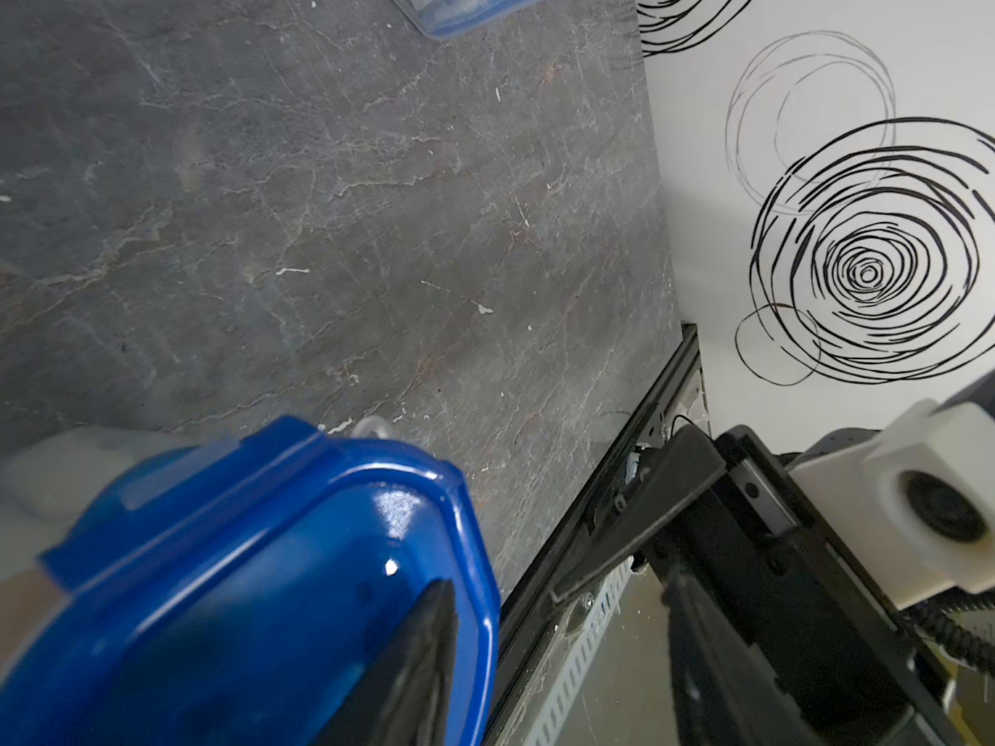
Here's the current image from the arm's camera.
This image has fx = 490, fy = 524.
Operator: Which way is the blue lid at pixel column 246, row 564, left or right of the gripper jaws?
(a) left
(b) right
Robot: a
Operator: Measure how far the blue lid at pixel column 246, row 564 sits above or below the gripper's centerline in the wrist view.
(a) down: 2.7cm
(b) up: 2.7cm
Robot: b
